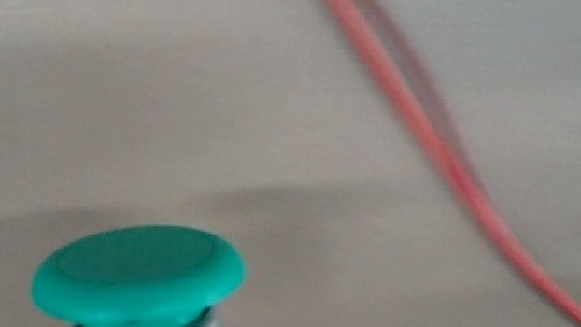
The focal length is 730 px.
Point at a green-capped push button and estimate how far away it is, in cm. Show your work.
Location: (127, 284)
Edge pixels: (32, 287), (236, 287)
Size in the image = 236 − 32 = 204 px
Actual size ≈ 3.6 cm
Distance from the camera = focal length × actual size ÷ size in the image = 730 × 3.6 ÷ 204 = 12.9 cm
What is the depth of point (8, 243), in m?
0.19
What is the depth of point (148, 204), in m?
0.18
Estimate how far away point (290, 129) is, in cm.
18.0
